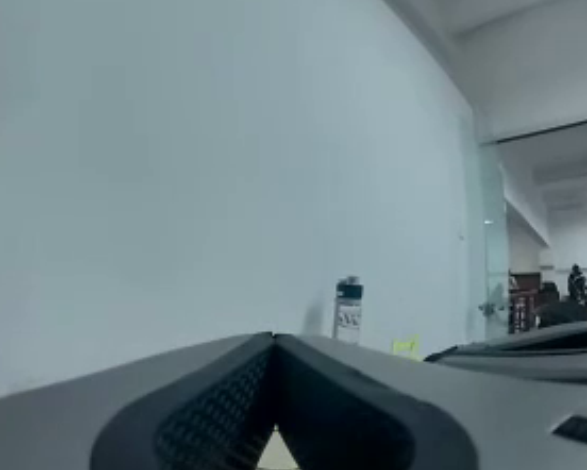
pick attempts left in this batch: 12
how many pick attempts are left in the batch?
12 pick attempts
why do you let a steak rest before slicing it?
Resting helps the meat hold onto its juices when you cut it.
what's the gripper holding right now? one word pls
Nothing
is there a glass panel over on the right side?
Yes, there's a clear glass panel on the right.
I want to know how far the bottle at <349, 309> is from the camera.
Somewhere near 85.7cm.
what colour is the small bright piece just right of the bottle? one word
Yellow
